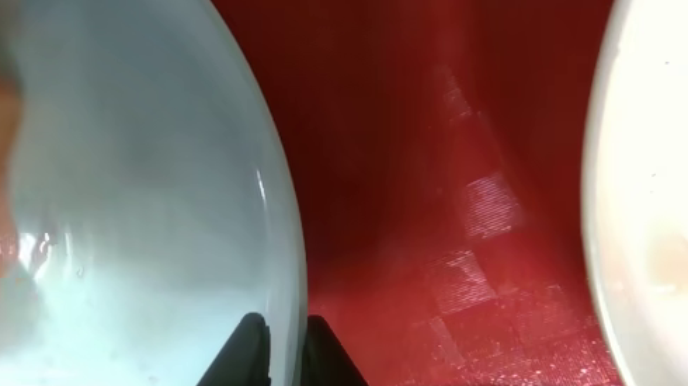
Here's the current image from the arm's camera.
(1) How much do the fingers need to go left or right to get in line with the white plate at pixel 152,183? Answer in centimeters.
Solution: 3.2 cm left or so.
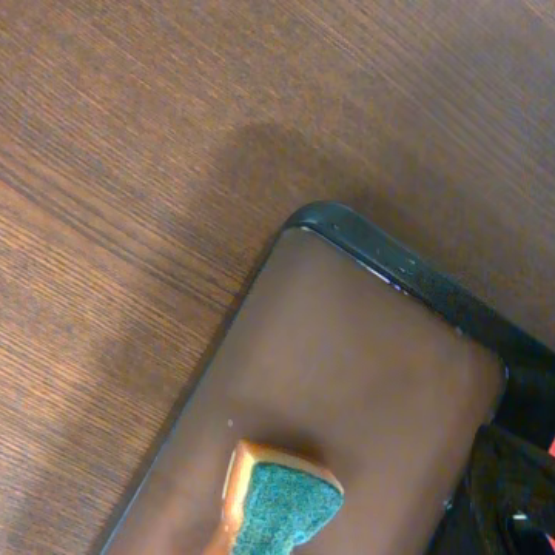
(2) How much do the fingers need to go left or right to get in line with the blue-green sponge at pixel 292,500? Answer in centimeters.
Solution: 3.2 cm right or so.
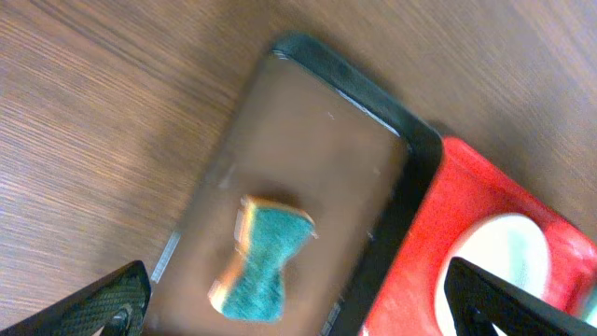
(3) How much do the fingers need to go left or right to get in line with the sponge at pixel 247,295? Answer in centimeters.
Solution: 4.0 cm left or so.
